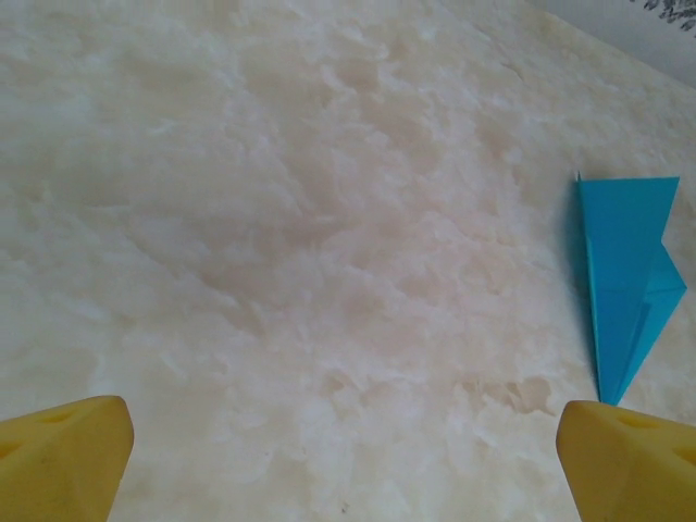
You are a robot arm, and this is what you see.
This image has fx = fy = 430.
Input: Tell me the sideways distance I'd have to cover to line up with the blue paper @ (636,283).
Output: right 227 mm
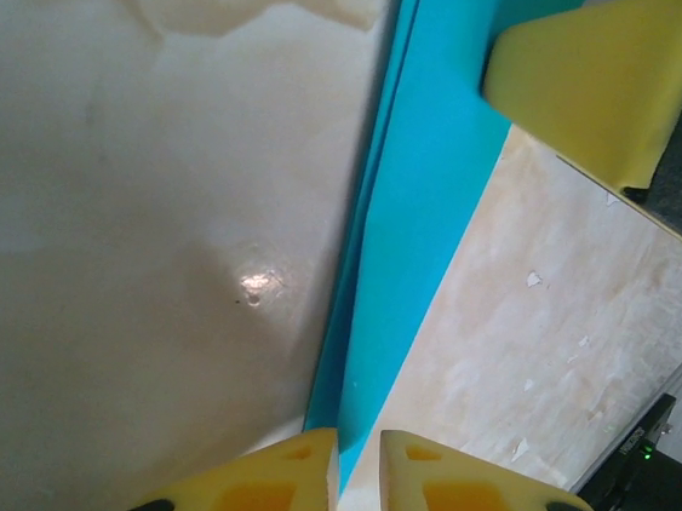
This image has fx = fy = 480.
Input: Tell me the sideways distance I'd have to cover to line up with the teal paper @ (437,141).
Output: right 16 mm
